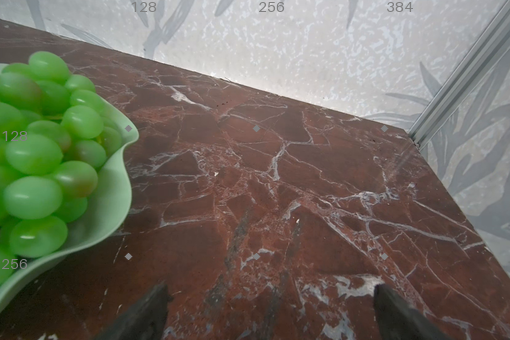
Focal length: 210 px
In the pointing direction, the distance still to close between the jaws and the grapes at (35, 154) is 3.0 cm.
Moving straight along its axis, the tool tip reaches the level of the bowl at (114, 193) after 4.6 cm.
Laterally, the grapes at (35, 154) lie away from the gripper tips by 10.7 cm left.
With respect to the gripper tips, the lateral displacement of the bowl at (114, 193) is 9.1 cm left.
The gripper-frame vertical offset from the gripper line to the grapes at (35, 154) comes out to 5.2 cm up.
